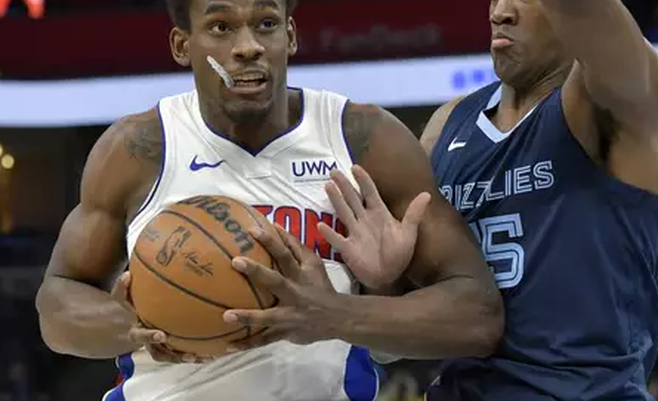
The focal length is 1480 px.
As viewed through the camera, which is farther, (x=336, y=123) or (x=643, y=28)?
(x=643, y=28)

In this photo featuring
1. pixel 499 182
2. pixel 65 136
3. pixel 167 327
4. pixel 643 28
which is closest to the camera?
pixel 167 327

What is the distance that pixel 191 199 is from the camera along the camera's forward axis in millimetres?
3492

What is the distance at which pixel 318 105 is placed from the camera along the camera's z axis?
12.9ft

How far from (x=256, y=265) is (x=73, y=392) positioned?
585 inches

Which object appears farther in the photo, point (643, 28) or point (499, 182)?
point (643, 28)

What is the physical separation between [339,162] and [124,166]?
1.80 feet

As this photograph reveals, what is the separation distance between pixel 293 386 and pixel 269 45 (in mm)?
853

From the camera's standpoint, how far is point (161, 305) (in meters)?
3.26

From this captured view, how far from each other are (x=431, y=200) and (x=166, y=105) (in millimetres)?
775

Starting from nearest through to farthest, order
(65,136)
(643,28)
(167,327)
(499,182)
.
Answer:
1. (167,327)
2. (499,182)
3. (643,28)
4. (65,136)

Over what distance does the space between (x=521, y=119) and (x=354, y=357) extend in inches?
30.5

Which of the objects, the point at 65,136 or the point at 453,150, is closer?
the point at 453,150

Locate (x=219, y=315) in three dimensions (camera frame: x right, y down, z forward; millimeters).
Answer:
(-235, 248, 3195)

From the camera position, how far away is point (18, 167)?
71.7 ft

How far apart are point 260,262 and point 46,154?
62.2 feet

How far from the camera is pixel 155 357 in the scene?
3361mm

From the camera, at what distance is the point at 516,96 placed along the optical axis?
4014 millimetres

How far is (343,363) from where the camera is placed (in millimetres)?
3804

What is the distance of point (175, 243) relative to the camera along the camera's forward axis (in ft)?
10.8

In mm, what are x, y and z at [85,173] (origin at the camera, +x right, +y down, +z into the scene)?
(-637, -70, 3888)

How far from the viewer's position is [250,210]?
337 centimetres

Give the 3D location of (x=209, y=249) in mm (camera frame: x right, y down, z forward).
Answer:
(-262, 107, 3248)
